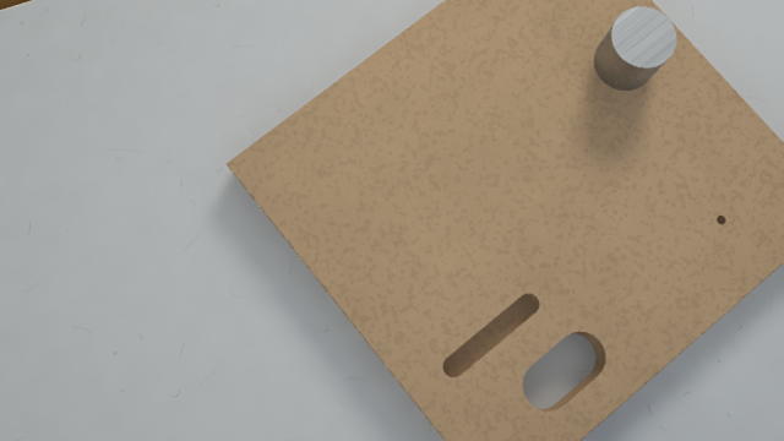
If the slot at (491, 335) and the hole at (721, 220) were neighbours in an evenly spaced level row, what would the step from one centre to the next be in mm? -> 121mm.
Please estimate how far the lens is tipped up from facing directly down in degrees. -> 11 deg.
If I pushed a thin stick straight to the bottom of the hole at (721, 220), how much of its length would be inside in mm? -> 3mm.
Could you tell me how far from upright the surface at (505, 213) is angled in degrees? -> 90 deg.
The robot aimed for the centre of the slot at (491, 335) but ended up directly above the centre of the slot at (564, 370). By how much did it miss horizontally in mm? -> 36mm.
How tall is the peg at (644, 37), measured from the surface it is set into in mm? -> 29mm.
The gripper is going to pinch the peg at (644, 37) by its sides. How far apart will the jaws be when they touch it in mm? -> 29mm.
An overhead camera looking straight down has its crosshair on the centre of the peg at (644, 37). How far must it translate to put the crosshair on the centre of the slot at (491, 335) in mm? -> 147mm.
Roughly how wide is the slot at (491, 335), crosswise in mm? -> 10mm.
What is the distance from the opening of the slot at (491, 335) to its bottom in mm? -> 10mm.
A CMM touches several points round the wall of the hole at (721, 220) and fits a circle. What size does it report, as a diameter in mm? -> 4mm.
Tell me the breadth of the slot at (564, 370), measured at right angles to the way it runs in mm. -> 22mm.
